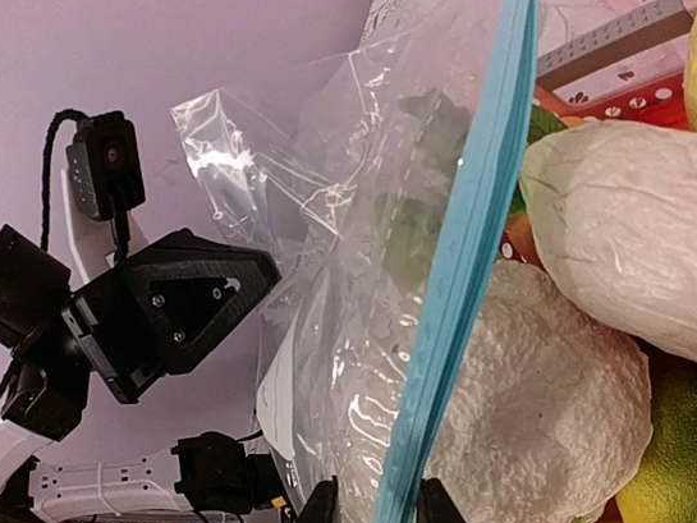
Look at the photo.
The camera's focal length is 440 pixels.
Euclidean distance point (647,88) to point (661,371) (millimetres): 127
Euclidean distance point (260,340) to point (530,58) (millimetres): 643
Euclidean distance point (453,416) to point (73,496) (millimetres): 471
point (260,340) distance to camera (millimetres): 676
depth of point (453,416) (millimetres): 117
camera range to point (73,496) (millimetres): 368
